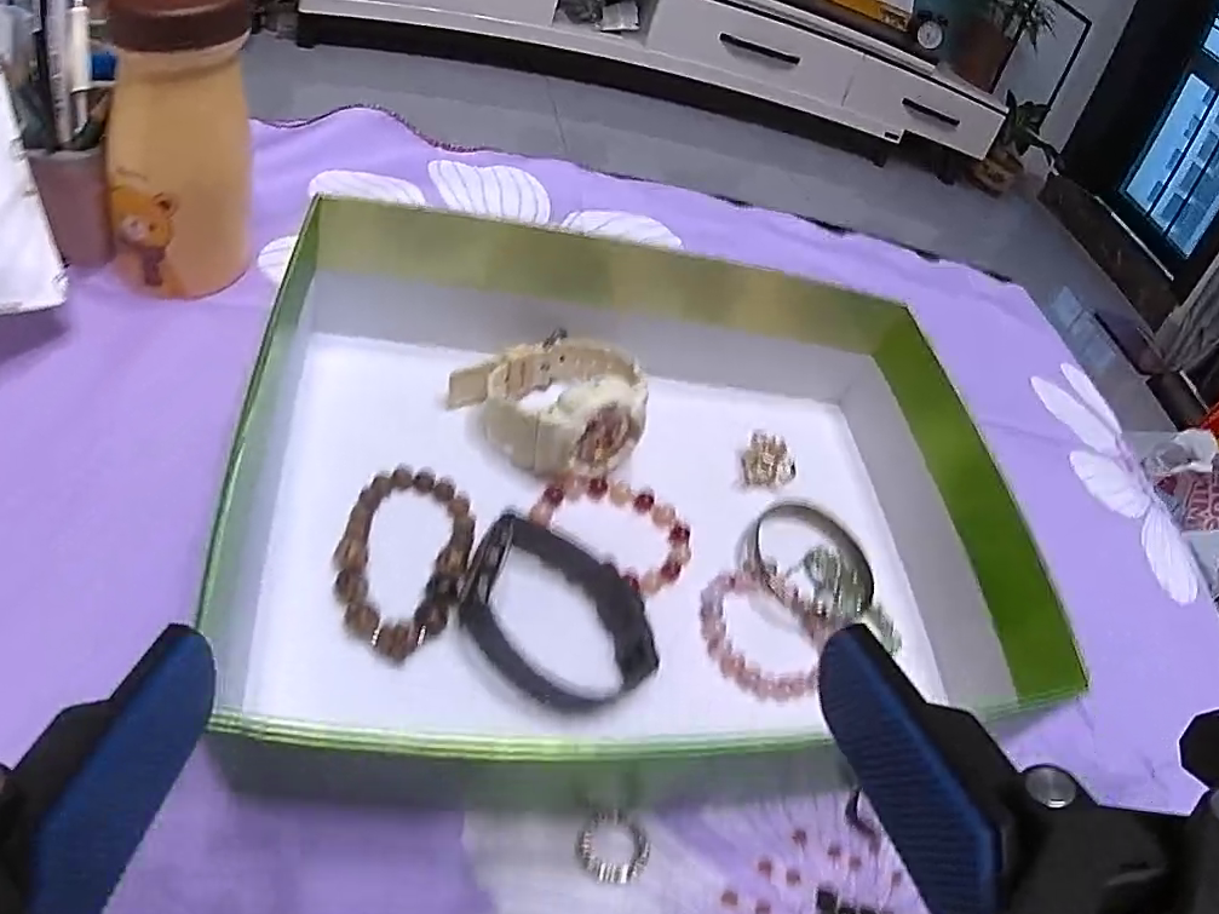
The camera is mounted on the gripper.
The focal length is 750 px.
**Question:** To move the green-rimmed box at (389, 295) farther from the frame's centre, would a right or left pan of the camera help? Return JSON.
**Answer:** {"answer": "right"}

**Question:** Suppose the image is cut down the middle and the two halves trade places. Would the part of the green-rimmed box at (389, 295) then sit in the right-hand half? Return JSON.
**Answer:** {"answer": "yes"}

